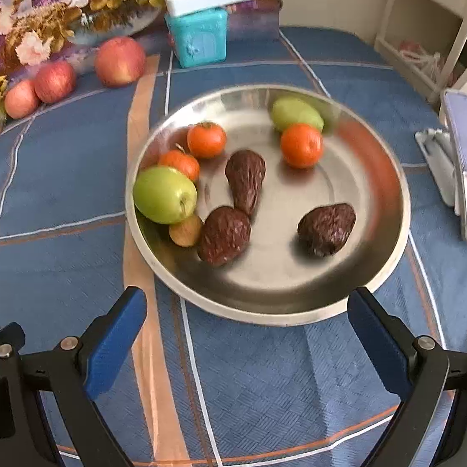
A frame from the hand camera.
1. Suppose the right side of the image were blacked out. Would the green fruit located at (163,193) be hidden?
[A] yes
[B] no
B
2. Scanning the picture right to left like Arabic text, which would you reach first, the green fruit located at (163,193) or the orange located at (301,140)?
[A] the orange
[B] the green fruit
A
